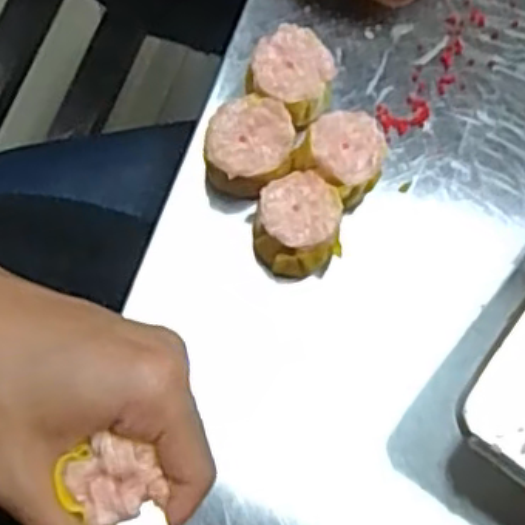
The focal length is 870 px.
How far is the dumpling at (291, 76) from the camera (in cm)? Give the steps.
Edges: (253, 50), (327, 104)
Physical size ≈ 4.3 cm
Size in pixels = √((327 − 253)² + (104 − 50)²) = 92 px
Distance from the camera = focal length × physical size / size in pixels = 870 × 4.3 / 92 = 40.7 cm
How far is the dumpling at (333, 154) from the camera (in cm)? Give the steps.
Edges: (373, 117), (325, 179)
Physical size ≈ 3.6 cm
Size in pixels = √((373 − 325)² + (179 − 117)²) = 78 px
Distance from the camera = focal length × physical size / size in pixels = 870 × 3.6 / 78 = 40.2 cm
